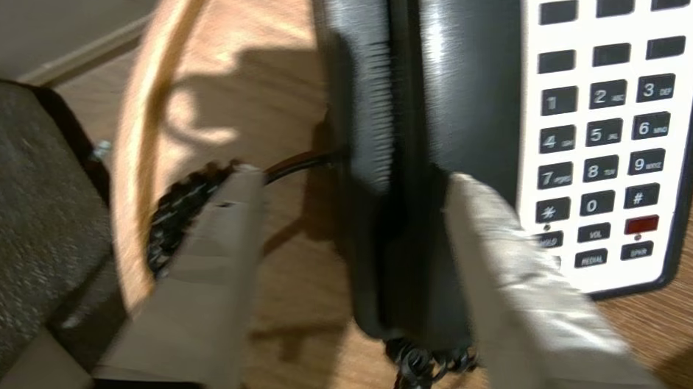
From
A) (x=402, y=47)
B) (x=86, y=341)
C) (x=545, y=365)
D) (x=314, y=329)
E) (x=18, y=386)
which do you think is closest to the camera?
(x=545, y=365)

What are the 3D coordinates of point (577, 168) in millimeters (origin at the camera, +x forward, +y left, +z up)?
(200, -93, 10)

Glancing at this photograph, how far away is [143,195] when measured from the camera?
8.57 inches

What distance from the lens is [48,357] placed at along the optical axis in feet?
1.464

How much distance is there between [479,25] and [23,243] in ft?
1.498

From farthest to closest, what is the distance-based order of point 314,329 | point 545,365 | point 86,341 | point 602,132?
point 86,341
point 314,329
point 602,132
point 545,365

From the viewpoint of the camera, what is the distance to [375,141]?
178mm

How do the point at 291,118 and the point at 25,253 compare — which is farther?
the point at 25,253

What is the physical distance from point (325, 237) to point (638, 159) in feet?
0.454

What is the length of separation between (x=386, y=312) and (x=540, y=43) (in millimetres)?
121

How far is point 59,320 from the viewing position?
0.487 m

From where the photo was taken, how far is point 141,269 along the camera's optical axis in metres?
0.220

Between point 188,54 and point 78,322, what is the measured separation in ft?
1.441

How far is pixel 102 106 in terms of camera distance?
74.2cm

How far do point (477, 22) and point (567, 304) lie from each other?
103 millimetres

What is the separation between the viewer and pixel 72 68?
2.215ft

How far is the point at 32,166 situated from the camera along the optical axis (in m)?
0.519

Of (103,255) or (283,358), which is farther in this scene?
(103,255)

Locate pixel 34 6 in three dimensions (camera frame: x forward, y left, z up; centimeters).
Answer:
(44.0, 29.8, 18.0)

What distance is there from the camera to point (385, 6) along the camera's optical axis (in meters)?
0.166

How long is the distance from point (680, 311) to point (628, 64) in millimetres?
180

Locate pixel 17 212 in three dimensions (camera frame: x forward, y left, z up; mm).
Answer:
(449, 325, -18)
